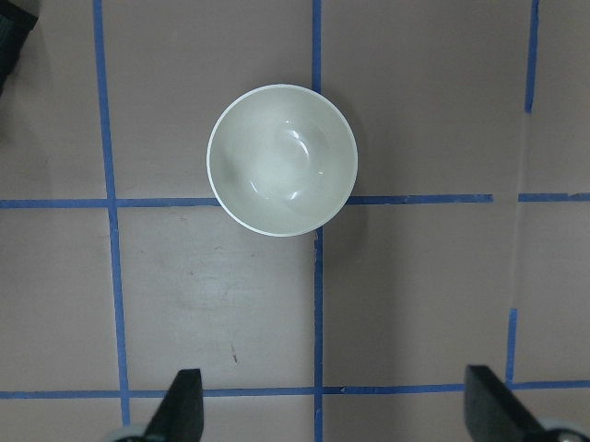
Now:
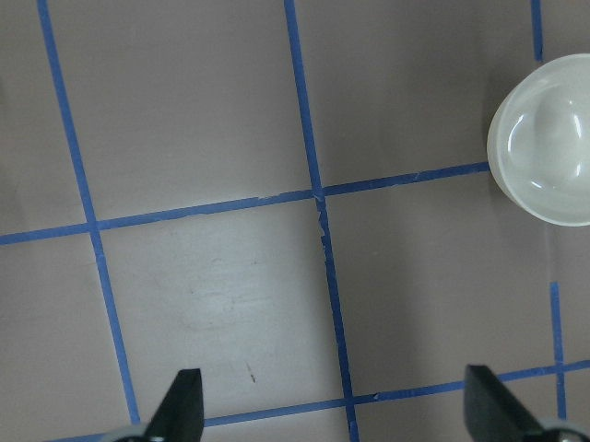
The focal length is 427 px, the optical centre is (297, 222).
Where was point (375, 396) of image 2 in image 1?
[342, 389]
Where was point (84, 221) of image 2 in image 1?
[104, 197]
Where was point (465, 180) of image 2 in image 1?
[448, 208]
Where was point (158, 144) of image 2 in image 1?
[181, 137]
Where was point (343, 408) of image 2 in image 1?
[312, 396]
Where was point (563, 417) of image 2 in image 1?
hidden
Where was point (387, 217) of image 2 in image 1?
[375, 231]
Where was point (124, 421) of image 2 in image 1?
[114, 382]
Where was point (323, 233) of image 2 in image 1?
[316, 237]
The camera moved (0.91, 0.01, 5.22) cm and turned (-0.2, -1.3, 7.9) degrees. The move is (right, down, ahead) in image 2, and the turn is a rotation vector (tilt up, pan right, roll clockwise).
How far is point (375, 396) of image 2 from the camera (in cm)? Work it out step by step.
In image 1: (342, 389)
Lens distortion: small
Without the rotation = (342, 389) rotated by (0.2, 1.3, -7.9) degrees = (374, 379)
Shift in y = 379 − 396 = -17 px
Pixels from centre = 379 − 222 = 157 px
Depth = (focal length × move down − pixels from centre × move ahead) / shift = (427 × 0.01 − 157 × 5.22) / (-17) = (4.27 − 819.54) / (-17) = -815.27 / (-17) = 48.0 cm
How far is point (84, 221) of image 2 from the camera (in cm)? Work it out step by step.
In image 1: (104, 197)
Lens distortion: small
Without the rotation = (104, 197) rotated by (0.2, 1.3, -7.9) degrees = (114, 222)
Shift in x = 114 − 84 = 30 px
Pixels from centre = 114 − 297 = -183 px
Depth = (focal length × move right − pixels from centre × move ahead) / shift = (427 × 0.91 − (-183) × 5.22) / 30 = (388.57 − (-955.26)) / 30 = 1343.83 / 30 = 44.8 cm
